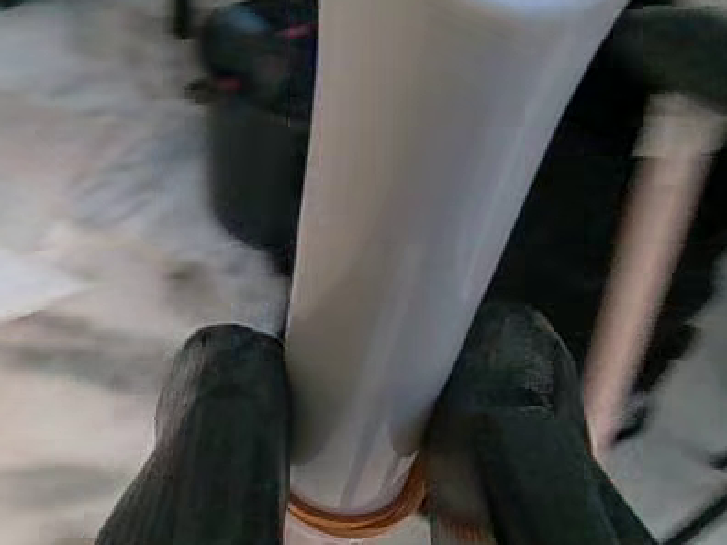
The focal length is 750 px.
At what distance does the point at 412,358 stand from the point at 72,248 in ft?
3.314

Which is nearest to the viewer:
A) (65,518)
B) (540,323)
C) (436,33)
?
(436,33)

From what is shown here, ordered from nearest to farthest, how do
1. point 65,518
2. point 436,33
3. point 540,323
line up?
point 436,33 → point 540,323 → point 65,518

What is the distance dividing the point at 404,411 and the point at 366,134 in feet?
0.111

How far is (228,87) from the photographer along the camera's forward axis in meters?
0.907

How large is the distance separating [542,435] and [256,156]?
34.83 inches

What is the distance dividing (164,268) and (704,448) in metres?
0.762

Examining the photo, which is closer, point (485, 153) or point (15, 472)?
point (485, 153)

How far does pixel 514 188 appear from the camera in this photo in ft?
0.237

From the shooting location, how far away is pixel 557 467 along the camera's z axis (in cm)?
6.5

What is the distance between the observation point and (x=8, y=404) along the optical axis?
843mm

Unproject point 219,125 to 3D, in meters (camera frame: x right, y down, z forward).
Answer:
(-0.178, -0.180, 0.925)

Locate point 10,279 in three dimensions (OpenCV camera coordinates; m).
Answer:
(-0.465, 0.009, 0.948)

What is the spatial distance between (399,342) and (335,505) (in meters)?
0.035

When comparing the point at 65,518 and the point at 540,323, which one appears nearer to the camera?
the point at 540,323

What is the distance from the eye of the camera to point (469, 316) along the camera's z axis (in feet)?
0.265

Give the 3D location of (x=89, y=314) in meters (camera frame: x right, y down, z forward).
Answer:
(-0.356, 0.055, 0.941)

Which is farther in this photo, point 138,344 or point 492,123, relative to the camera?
point 138,344

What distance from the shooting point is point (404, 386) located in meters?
0.081

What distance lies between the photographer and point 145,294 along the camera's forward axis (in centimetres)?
97.8

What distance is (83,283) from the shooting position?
968 mm

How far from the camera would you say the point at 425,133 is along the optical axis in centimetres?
6.3
